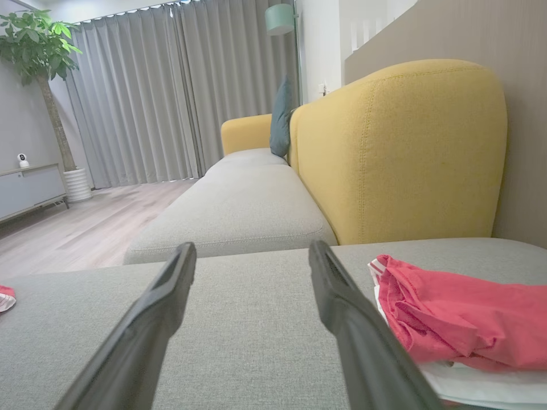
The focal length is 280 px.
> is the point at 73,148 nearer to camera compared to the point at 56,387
No
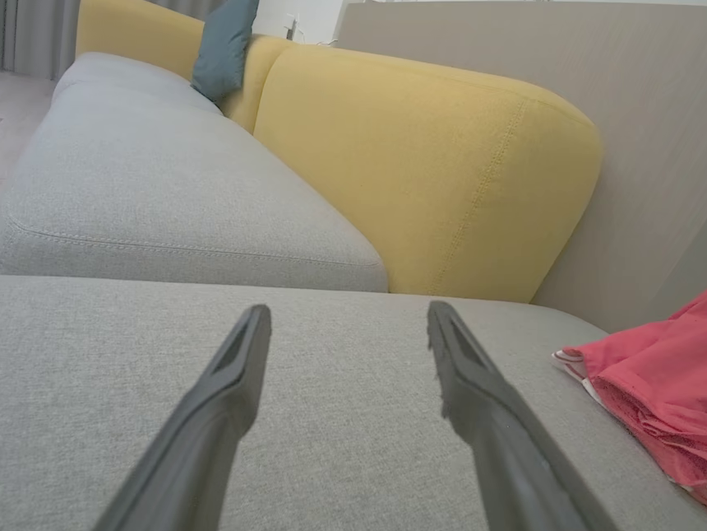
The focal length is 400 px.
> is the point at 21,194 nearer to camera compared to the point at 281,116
Yes
